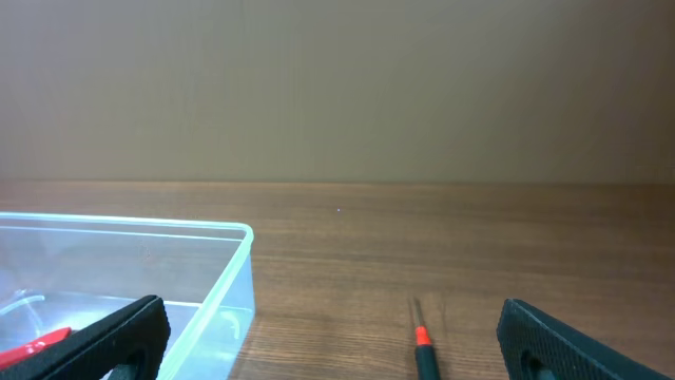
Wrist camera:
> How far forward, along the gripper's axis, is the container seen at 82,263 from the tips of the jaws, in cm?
22.2 cm
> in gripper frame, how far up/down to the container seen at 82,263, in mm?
down by 151 mm
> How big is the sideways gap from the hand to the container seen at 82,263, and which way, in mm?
left by 270 mm
